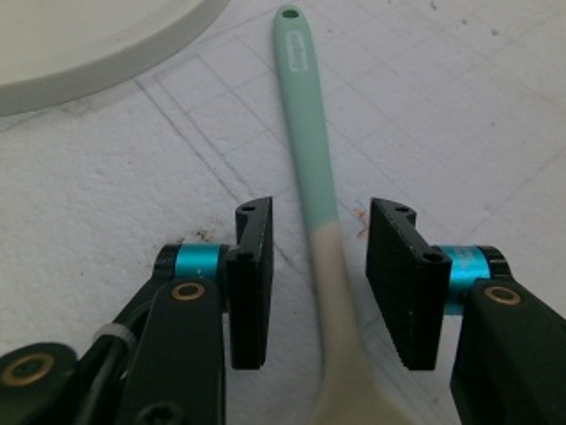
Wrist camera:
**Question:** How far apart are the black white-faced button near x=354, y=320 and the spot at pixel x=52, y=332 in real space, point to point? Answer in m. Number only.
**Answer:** can't see any black white-faced button

**Question:** The spot at pixel x=87, y=59 — depth? Answer in m. Number only.
**Answer:** 0.136

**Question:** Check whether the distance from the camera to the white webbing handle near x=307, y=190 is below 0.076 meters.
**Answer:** not in frame

**Question:** Quick one: depth of the spot at pixel x=280, y=48? Answer in m. Number only.
**Answer:** 0.154

**Question:** Find a spoon and give the pixel.
**Answer:** x=308, y=140

